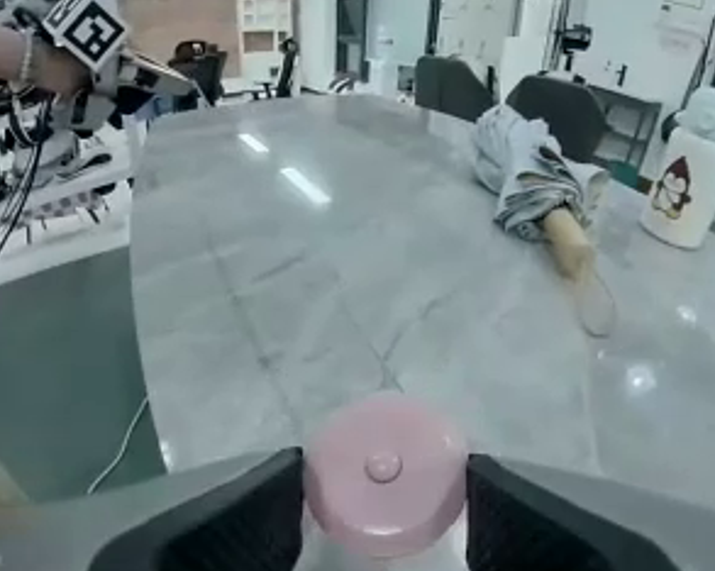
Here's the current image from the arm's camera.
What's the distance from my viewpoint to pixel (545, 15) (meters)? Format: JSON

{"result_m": 2.299}

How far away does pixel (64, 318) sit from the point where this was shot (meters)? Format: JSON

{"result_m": 1.314}

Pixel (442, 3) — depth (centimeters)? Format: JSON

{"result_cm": 300.5}

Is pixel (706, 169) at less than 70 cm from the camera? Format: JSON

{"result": true}

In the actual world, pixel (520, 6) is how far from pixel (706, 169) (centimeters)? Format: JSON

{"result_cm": 326.0}

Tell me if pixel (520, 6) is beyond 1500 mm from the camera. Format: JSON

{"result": true}

